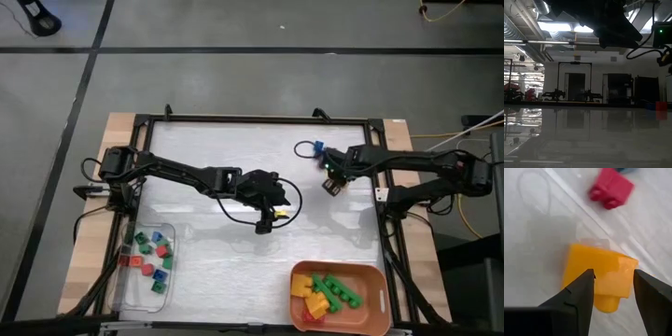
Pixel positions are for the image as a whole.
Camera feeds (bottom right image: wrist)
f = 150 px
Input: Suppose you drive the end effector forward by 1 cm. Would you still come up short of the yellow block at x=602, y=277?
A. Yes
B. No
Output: A. Yes
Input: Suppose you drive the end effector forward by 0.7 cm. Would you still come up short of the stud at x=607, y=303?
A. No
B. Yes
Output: B. Yes
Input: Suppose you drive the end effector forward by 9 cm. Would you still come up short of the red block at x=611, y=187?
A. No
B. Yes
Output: A. No
